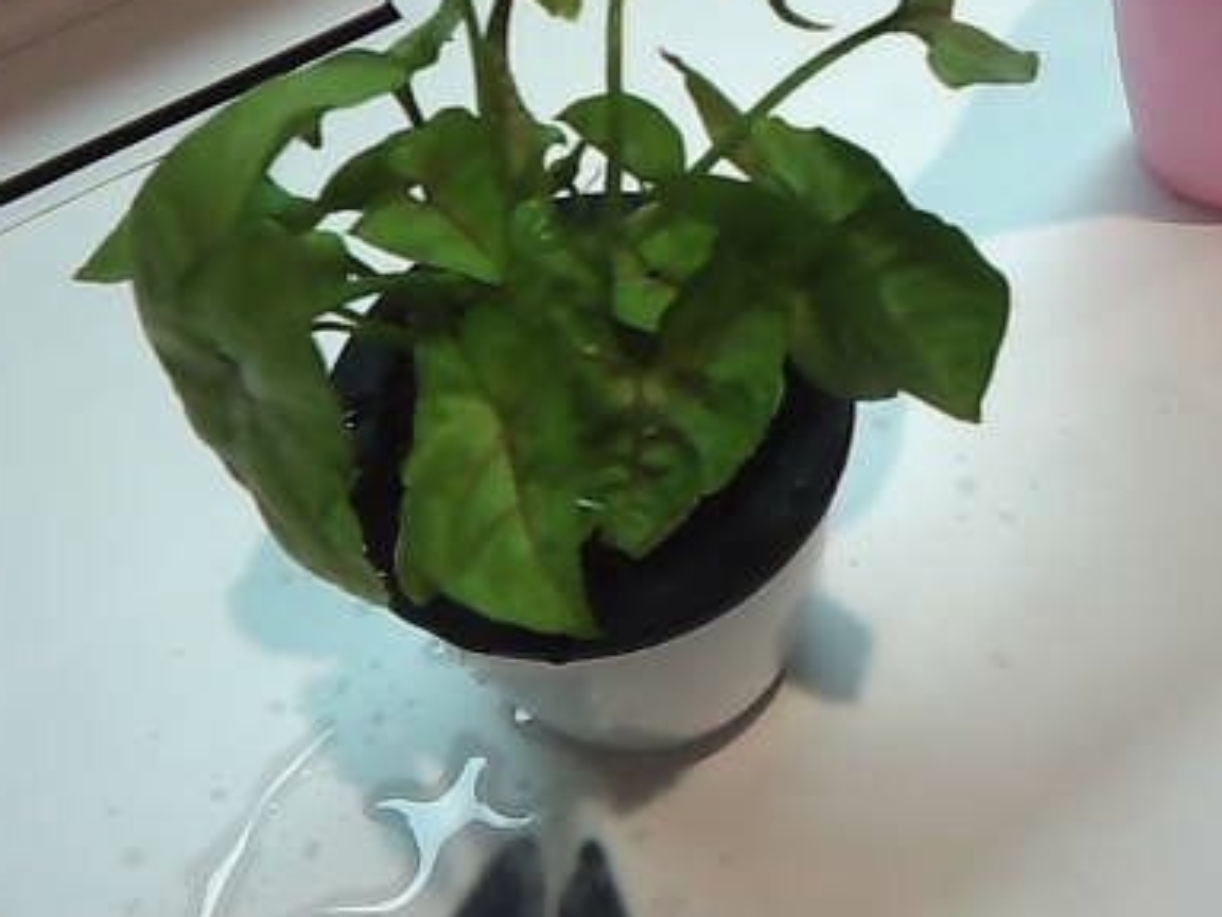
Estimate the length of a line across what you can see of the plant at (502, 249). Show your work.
Physical size ≈ 17.0 cm
Endpoints: (103, 244), (982, 256)
Size in the image = √((982 - 103)² + (256 - 244)²) = 879 px
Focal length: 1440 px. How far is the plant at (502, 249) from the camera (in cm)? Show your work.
Distance = focal length × physical size / size in the image = 1440 × 17.0 / 879 = 27.8 cm
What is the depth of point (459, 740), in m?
0.44
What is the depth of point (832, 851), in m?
0.41
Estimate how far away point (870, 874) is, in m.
0.40
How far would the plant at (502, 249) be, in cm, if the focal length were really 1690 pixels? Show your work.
Distance = focal length × physical size / size in the image = 1690 × 17.0 / 879 = 32.7 cm
